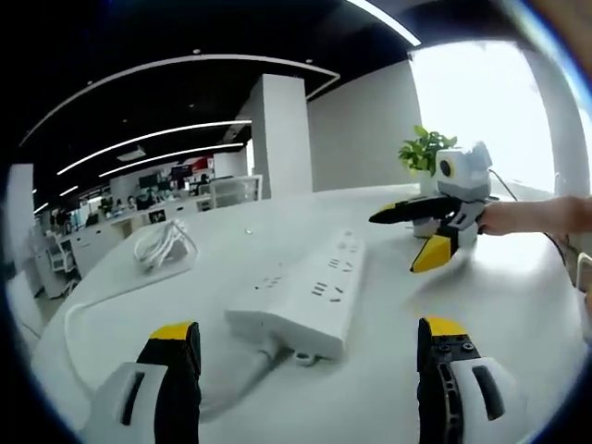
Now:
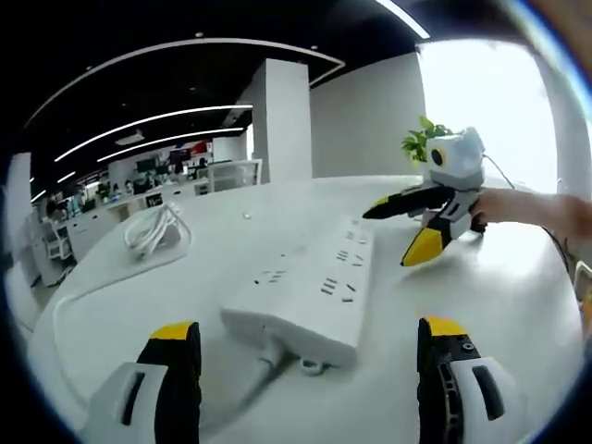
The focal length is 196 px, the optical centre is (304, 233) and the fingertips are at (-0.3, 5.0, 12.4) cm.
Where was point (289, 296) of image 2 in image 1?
[284, 298]
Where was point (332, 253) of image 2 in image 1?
[325, 262]
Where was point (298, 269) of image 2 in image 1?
[293, 275]
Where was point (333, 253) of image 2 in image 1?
[325, 262]
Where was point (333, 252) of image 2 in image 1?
[325, 261]
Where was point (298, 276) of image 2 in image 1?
[293, 281]
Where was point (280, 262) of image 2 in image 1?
[278, 270]
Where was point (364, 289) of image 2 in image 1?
[352, 291]
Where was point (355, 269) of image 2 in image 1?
[345, 274]
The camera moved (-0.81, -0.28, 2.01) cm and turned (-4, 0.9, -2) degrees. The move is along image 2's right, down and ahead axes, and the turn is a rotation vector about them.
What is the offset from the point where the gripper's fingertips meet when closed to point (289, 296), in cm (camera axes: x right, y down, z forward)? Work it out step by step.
In image 1: (284, 298)
Lens distortion: small
Corrected for the turn = (284, 298) rotated by (4, -0.9, 2) degrees = (279, 282)
Shift in y = 282 - 296 = -14 px
Pixels from centre = 282 - 233 = 49 px
Depth = (focal length * move down - pixels from centre * move ahead) / shift = (196 * (-0.28) - 49 * 2.01) / (-14) = (-54.88 - 98.49) / (-14) = -153.37 / (-14) = 11.0 cm
Right of the camera ~ -0.9 cm
Down from the camera ~ 3.7 cm
Offset = (right, down, depth) - fingertips = (-0.9, 3.7, 11.0) - (-0.3, 5.0, 12.4) = (-0.6, -1.3, -1.4) cm
If I closed now, would that point be between the fingertips? maybe
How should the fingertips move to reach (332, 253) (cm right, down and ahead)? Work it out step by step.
In image 1: (325, 262)
Lens distortion: small
Corrected for the turn = (325, 262) rotated by (4, -0.9, 2) degrees = (321, 249)
Shift in x = 321 - 332 = -11 px
Pixels from centre = 321 - 304 = 17 px
Depth = (focal length * move right - pixels from centre * move ahead) / shift = (196 * (-0.81) - 17 * 2.01) / (-11) = (-158.76 - 34.17) / (-11) = -192.93 / (-11) = 17.5 cm
Right of the camera = (x - centre x) * depth / focal length = (332 - 304) * 17.5 / 196 = 2.5 cm
Down from the camera = (y - centre y) * depth / focal length = (253 - 233) * 17.5 / 196 = 1.8 cm
Offset = (right, down, depth) - fingertips = (2.5, 1.8, 17.5) - (-0.3, 5.0, 12.4) = (2.8, -3.2, 5.1) cm
If I closed now, would that point be between the fingertips? no
